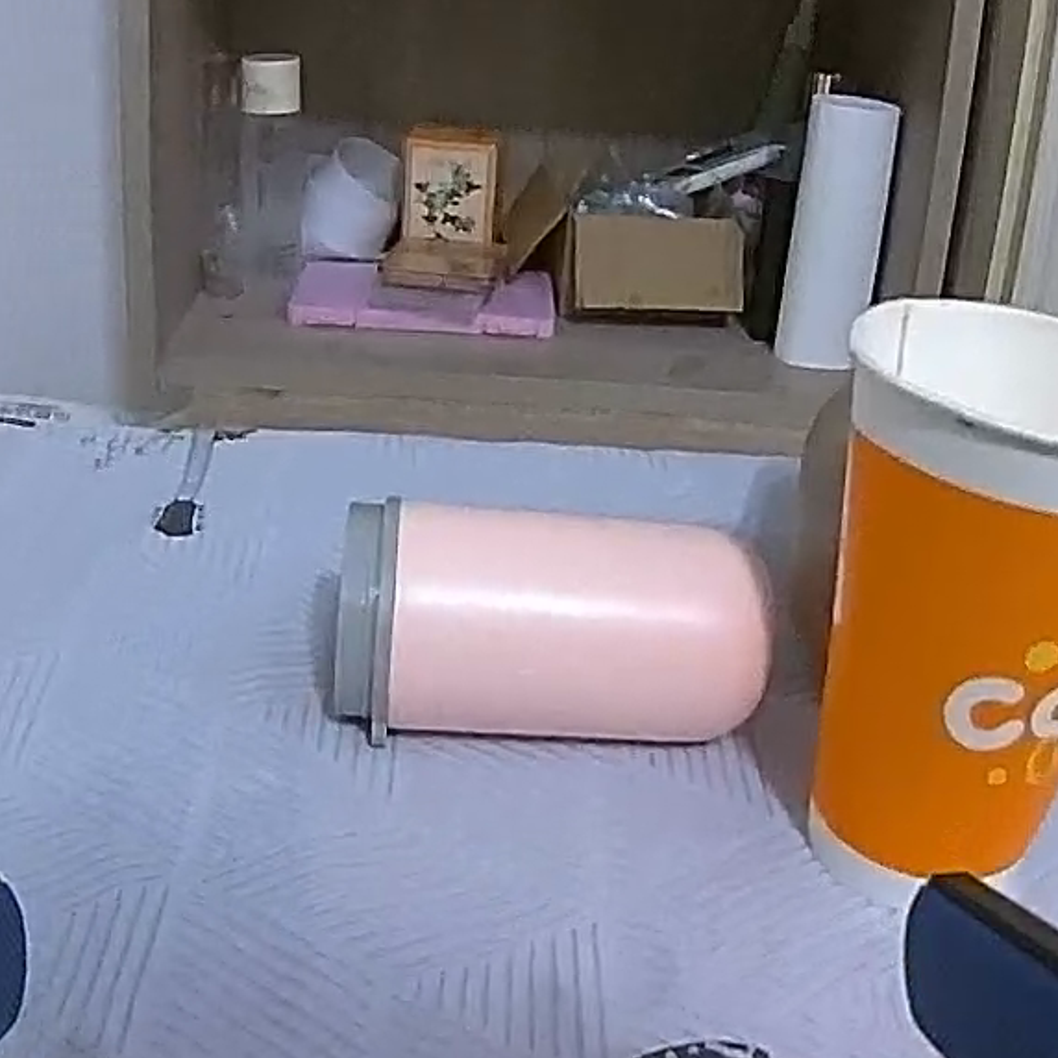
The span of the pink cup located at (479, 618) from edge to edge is 60 mm.
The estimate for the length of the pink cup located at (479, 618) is 116 mm.
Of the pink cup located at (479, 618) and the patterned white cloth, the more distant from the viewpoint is the pink cup.
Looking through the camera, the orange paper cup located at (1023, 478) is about 261 mm away.
